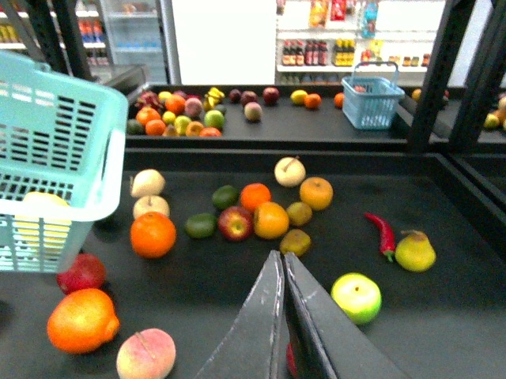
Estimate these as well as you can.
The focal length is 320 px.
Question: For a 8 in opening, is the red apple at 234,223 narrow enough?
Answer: yes

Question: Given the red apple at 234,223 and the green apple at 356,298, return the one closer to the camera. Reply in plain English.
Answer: Depth-wise, of the red apple at 234,223 and the green apple at 356,298, the nearer is the green apple.

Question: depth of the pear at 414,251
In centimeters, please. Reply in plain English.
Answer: The pear at 414,251 lies at roughly 65.2 cm from the camera.

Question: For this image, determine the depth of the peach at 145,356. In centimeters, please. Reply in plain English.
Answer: In this image, the depth of the peach at 145,356 is roughly 45.6 cm.

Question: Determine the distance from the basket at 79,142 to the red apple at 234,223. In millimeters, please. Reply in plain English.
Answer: The distance of the basket at 79,142 from the red apple at 234,223 is about 353 mm.

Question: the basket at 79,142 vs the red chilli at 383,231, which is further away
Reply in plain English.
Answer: In terms of distance to the camera, between the basket at 79,142 and the red chilli at 383,231 the larger belongs to the red chilli.

